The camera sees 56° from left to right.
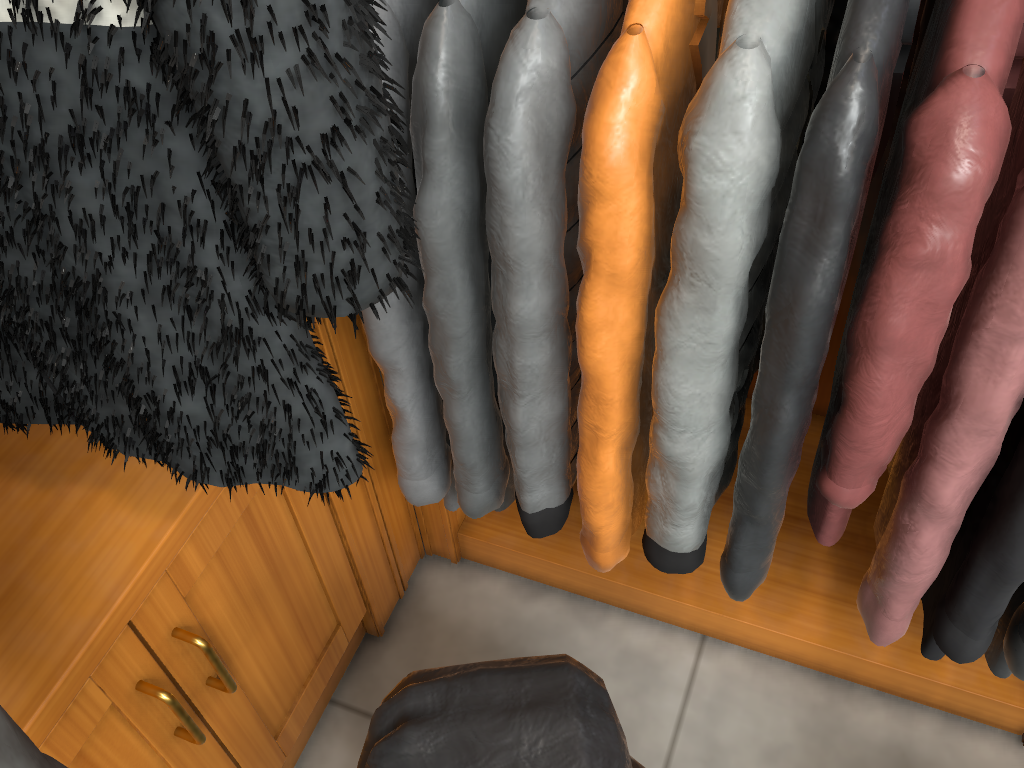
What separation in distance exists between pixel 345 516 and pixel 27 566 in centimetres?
47.1

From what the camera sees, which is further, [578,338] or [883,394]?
[578,338]

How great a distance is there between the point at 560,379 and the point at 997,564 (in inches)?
18.40

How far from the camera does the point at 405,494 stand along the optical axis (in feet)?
4.133

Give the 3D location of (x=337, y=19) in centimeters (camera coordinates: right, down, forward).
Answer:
(-8.4, -17.5, 46.0)

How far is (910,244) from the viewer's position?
0.734 metres

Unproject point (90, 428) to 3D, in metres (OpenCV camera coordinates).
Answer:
(-0.372, 0.039, 0.849)

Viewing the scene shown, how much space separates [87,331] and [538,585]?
1064mm

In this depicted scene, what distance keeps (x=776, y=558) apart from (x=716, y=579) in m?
0.106

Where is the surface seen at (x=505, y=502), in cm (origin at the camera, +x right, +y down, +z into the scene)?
(-0.9, 16.6, 134.5)

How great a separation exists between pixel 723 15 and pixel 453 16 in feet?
0.976

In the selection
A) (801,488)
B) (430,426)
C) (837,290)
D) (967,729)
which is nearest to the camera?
(837,290)

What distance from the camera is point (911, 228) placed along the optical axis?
28.92 inches

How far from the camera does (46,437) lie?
1063 mm

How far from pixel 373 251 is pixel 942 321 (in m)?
0.480

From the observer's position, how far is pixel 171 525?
0.974m

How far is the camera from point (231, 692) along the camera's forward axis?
1.096 metres

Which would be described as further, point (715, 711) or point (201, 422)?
point (715, 711)

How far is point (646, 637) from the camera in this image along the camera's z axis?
1558 millimetres

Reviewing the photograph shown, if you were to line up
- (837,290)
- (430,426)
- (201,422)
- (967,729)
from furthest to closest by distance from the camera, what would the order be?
(967,729) → (430,426) → (837,290) → (201,422)

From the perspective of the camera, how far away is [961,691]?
1389 mm

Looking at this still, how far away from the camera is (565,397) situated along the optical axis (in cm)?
105.9

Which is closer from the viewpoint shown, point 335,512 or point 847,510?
point 847,510
